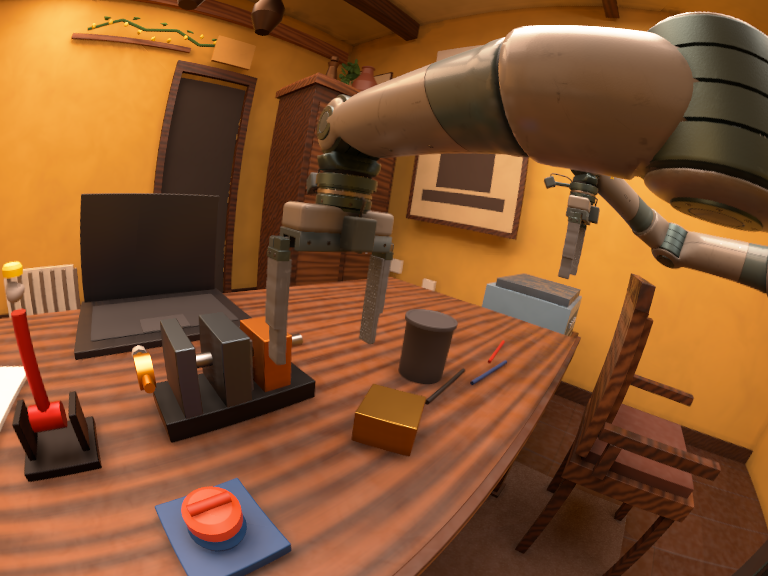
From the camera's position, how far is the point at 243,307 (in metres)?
0.879

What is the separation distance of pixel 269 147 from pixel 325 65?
50.10 inches

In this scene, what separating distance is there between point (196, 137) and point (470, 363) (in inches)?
115.58

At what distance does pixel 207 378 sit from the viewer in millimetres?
442

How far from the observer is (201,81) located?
2.138 m

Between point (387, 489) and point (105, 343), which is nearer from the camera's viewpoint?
point (387, 489)

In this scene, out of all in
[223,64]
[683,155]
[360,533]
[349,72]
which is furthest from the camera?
[349,72]

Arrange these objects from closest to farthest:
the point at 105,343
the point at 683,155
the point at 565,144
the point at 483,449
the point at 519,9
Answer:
the point at 683,155 → the point at 565,144 → the point at 483,449 → the point at 105,343 → the point at 519,9

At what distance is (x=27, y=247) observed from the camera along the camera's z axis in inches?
54.62

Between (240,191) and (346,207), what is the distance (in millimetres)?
3057

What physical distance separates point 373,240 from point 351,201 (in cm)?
4.8

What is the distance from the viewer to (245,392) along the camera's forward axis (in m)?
0.411

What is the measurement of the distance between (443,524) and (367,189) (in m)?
0.394

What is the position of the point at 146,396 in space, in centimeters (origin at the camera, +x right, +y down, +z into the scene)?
(-39.4, 18.0, 40.1)

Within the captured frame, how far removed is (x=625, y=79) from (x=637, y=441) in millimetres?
896

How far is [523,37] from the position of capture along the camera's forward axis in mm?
112

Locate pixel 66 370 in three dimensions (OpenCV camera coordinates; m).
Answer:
(-0.602, 0.156, 0.369)

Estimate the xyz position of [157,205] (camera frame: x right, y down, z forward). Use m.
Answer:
(-0.646, -0.235, 0.723)

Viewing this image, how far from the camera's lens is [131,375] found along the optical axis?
43.7cm

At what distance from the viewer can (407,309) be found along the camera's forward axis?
1115mm

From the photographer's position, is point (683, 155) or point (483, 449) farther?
point (483, 449)

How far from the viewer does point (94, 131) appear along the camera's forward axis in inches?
63.38

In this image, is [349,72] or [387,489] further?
[349,72]
